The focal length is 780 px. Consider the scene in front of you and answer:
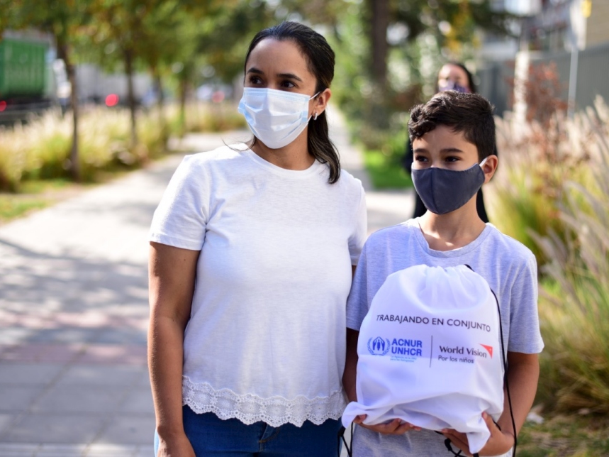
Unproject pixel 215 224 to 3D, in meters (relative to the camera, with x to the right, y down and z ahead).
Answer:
(-0.24, -0.01, 2.08)

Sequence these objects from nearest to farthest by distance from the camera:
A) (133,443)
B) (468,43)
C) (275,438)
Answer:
(275,438), (133,443), (468,43)

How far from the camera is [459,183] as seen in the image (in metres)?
2.06

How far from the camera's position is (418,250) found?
6.75 ft

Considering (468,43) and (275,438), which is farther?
(468,43)

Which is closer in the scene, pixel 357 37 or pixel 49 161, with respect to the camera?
pixel 49 161

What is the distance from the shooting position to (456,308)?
1.82 meters

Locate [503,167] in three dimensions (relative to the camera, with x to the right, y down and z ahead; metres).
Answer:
(1.83, -0.56, 7.15)

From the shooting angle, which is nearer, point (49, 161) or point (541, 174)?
point (541, 174)

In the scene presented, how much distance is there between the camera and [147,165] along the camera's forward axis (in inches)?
753

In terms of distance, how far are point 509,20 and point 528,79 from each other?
1562cm

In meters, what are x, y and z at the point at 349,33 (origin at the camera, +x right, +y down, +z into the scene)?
(1.74, -7.59, 30.36)

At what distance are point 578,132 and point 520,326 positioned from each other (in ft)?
16.6

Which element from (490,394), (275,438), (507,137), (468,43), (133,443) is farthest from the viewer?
(468,43)

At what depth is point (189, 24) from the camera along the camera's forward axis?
2271 centimetres

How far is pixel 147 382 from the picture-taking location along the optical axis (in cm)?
525

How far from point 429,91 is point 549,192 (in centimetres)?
1626

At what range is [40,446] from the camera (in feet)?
13.8

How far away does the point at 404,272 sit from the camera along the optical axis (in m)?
1.89

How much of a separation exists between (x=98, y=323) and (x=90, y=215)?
18.1 feet

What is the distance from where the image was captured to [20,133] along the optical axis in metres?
15.4

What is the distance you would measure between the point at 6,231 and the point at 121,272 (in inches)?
105

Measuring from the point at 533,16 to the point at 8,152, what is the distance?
55.5 ft
